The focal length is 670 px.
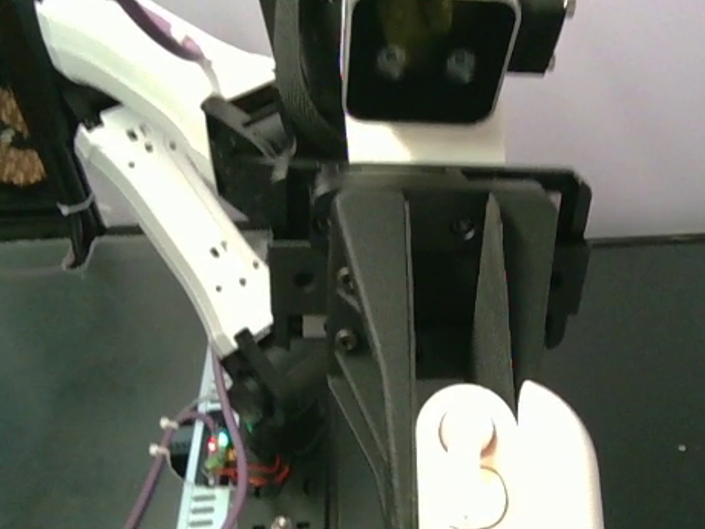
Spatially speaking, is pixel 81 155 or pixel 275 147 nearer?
pixel 275 147

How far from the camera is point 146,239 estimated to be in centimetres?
81.3

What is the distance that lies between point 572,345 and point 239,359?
14.03 inches

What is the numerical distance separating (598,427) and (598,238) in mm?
291

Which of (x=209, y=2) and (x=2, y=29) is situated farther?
(x=209, y=2)

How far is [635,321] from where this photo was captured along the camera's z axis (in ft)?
2.259

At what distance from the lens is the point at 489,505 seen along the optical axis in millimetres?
133

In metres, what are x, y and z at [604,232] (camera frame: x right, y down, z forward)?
(0.336, -0.043, 0.858)

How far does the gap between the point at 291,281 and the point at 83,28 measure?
28.7 centimetres

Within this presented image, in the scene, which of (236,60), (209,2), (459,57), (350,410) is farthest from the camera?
(209,2)

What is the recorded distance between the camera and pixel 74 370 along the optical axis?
0.669m

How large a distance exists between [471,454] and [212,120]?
240 millimetres

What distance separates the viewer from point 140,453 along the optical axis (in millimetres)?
597

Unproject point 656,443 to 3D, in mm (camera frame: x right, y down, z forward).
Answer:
(274, 162, 578)

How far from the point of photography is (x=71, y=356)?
683mm

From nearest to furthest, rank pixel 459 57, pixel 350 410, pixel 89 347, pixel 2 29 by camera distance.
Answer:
pixel 459 57 → pixel 350 410 → pixel 2 29 → pixel 89 347

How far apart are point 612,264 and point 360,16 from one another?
26.61 inches

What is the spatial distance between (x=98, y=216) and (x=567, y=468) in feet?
2.528

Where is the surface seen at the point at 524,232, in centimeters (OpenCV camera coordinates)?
(4.7, -0.9, 17.9)

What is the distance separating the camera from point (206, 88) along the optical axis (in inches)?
14.55

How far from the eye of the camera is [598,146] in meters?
0.765

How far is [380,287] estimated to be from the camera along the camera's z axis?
0.543 feet
